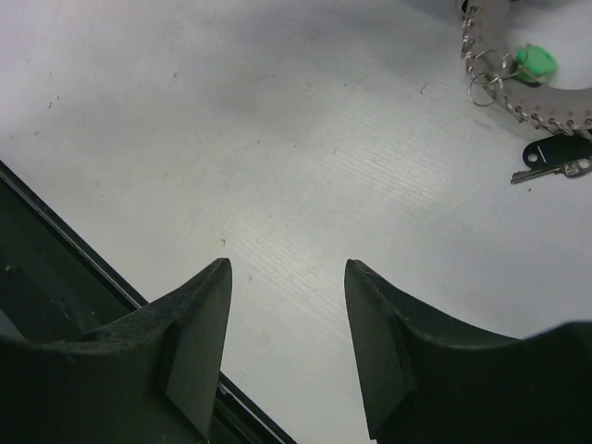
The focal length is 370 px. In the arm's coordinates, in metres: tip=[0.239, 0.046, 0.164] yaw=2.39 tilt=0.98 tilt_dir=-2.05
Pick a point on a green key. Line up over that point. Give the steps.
Green key: pixel (537, 64)
Spot straight below the gripper: (363, 255)
Gap right in the image ≈ 0.131 m
Gap up in the image ≈ 0.143 m
Image right, in the arm's axes = (cos(yaw), sin(yaw)) = (cos(2.39), sin(2.39)) = (-0.731, 0.683)
Image up, in the arm's axes = (-sin(yaw), cos(yaw)) = (-0.683, -0.731)
Move = gap right × image right + gap up × image up = 0.131 × (-0.731, 0.683) + 0.143 × (-0.683, -0.731) = (-0.193, -0.015) m
Target = tip + move = (0.239, 0.046) + (-0.193, -0.015) = (0.046, 0.031) m
Distance to move = √((-0.193)² + (-0.015)²) = 0.194 m
Lined up before the move (within 0.02 m)? 0.194 ≥ 0.02, so no
